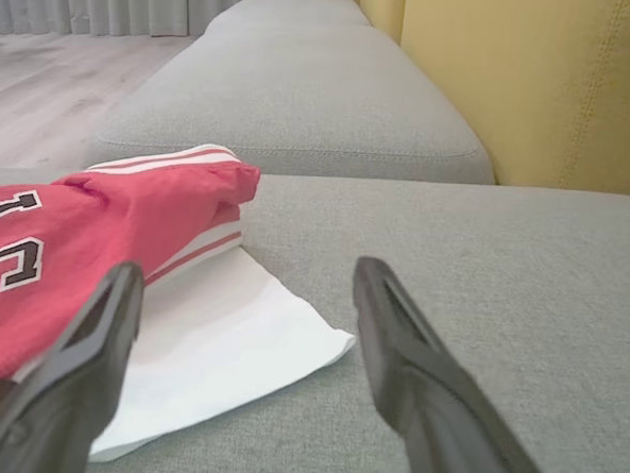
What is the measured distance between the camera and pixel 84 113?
6.315 ft

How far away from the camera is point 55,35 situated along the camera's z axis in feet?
11.789

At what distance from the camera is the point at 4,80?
234.8cm

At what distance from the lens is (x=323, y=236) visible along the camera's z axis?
362 millimetres

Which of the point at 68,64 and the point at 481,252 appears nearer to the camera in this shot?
the point at 481,252

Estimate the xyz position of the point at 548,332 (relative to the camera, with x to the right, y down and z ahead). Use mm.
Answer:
(123, 51, 296)

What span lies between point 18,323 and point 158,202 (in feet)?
0.290

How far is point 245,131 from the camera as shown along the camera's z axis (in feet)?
2.255

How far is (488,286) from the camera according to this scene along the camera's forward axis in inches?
12.93

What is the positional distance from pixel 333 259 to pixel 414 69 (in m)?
0.814

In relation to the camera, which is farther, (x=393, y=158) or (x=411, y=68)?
(x=411, y=68)

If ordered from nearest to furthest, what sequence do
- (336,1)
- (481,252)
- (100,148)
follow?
(481,252), (100,148), (336,1)

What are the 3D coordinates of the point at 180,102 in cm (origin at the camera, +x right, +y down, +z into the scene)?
(-19.7, -19.7, 74.5)

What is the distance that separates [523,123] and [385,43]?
0.678m

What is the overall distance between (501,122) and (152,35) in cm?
352.4

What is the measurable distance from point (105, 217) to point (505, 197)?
335 millimetres

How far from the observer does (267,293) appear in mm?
296

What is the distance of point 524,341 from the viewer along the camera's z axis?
0.942 feet

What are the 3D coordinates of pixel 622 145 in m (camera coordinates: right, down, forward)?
(0.327, -0.099, 0.606)

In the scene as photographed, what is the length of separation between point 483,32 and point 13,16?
3.895 m

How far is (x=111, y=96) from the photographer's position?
7.022 feet

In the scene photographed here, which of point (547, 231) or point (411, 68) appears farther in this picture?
point (411, 68)

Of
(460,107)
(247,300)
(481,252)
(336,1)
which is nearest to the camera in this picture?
(247,300)
